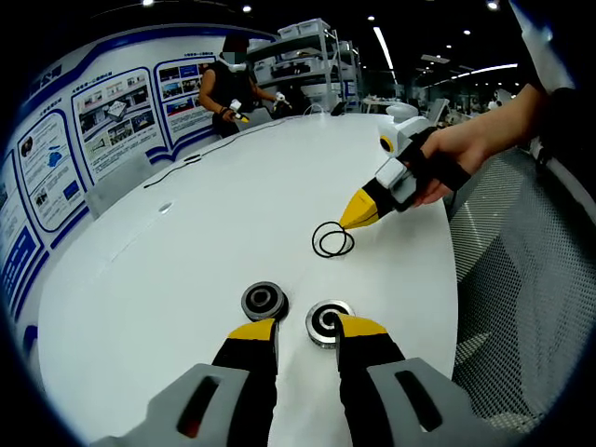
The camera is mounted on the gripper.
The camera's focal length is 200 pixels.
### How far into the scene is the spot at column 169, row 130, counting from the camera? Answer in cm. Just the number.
166.6

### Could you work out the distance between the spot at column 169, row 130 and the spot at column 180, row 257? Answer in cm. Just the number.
225.9

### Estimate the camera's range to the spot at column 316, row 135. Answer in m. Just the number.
0.763

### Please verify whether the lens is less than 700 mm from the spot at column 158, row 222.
Yes.

